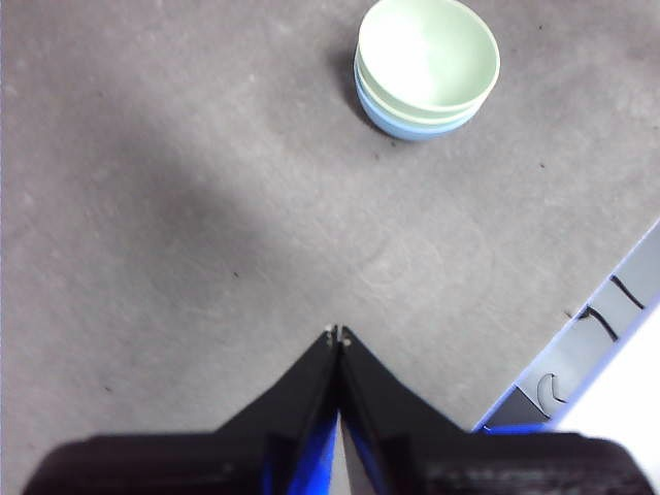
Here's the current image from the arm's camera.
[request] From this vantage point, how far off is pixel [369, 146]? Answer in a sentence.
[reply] It's roughly 50.6 centimetres from the lens.
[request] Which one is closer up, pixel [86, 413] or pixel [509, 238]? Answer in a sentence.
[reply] It looks like pixel [86, 413] is nearer.
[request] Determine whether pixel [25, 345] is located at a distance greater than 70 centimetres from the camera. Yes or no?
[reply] no
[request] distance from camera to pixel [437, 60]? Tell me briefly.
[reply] Estimated at 51.1 centimetres.
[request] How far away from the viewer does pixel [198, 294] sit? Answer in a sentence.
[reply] It's 44.4 centimetres away.
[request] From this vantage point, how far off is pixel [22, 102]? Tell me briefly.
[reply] About 48.7 centimetres.
